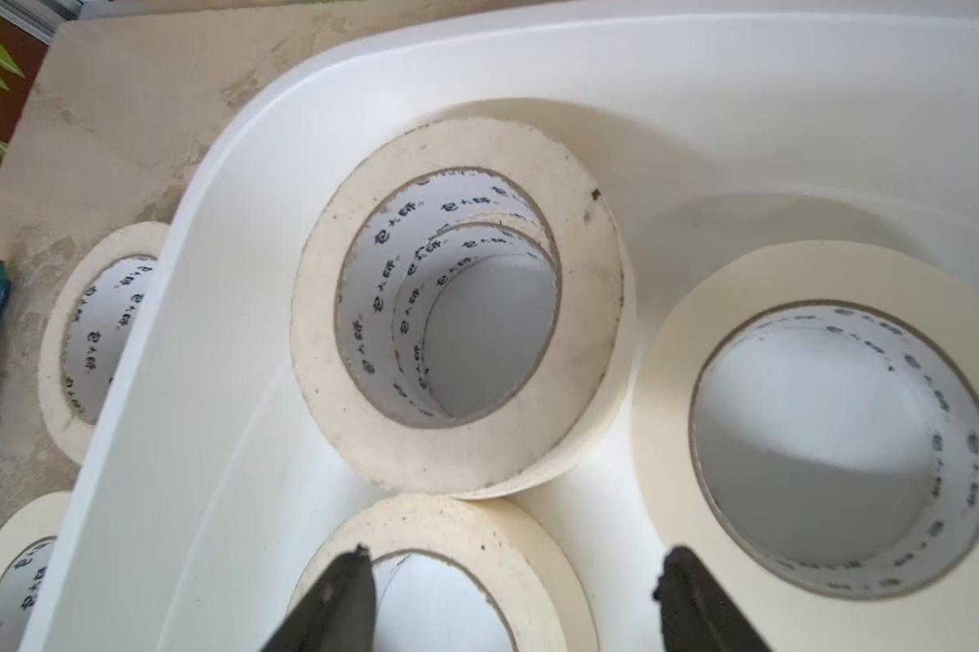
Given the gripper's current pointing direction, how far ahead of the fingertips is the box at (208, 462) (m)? roughly 0.093 m
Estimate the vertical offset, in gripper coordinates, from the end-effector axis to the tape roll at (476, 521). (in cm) 6.5 cm down
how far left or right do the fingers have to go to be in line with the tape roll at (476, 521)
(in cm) 1.3 cm left
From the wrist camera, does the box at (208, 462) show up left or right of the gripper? left
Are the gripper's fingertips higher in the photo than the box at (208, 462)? no
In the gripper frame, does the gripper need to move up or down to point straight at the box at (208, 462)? down
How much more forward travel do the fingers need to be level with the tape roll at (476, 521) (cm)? roughly 6.8 cm
